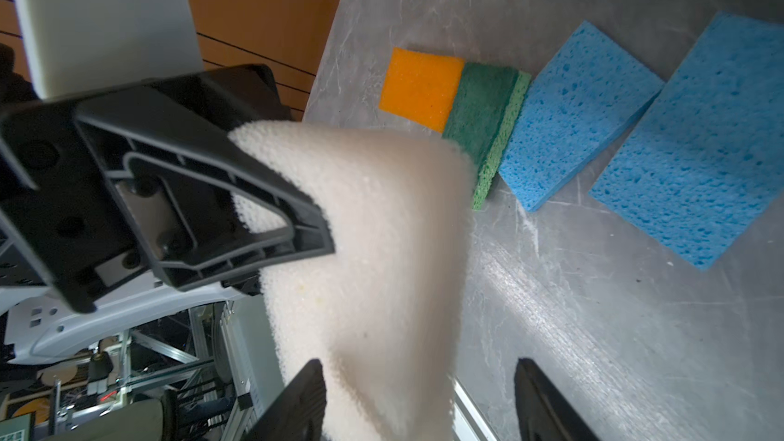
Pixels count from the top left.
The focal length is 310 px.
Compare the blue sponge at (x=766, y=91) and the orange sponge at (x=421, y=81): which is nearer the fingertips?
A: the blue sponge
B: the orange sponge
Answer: A
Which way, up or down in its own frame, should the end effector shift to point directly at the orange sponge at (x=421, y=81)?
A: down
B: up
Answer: B
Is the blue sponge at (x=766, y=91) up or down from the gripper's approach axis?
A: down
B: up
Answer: B
